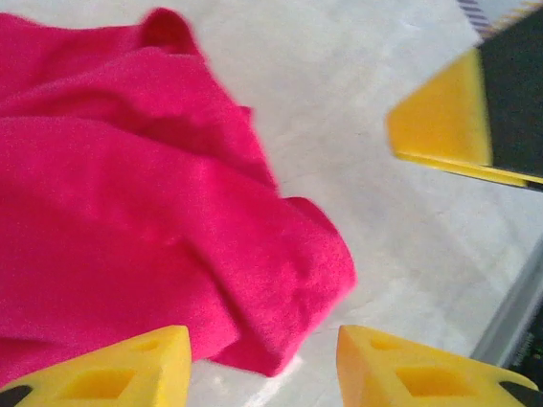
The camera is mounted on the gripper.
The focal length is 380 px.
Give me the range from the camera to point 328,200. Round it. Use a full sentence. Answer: Seen from the camera, point 328,200 lies at a depth of 12 in.
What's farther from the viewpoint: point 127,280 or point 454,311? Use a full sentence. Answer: Looking at point 127,280 and point 454,311, the one further back is point 454,311.
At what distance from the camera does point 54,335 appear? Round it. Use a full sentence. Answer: The depth of point 54,335 is 7 in.
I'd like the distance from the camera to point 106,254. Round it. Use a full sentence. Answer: Looking through the camera, point 106,254 is about 7 in away.
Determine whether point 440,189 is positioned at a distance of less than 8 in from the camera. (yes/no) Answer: no
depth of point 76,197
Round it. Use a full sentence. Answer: Looking through the camera, point 76,197 is about 7 in away.
